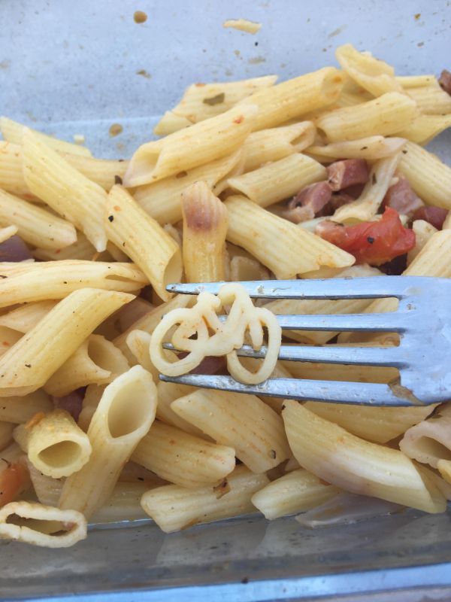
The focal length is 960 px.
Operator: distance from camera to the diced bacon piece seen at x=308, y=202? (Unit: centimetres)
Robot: 28.0
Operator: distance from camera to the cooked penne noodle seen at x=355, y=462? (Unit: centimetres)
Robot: 23.8
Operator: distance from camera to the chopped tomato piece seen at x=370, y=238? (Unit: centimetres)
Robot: 26.6
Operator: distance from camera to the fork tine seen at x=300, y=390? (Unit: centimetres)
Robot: 23.5
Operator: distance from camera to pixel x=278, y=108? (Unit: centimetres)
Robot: 29.3
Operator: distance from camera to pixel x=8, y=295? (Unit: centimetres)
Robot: 24.9
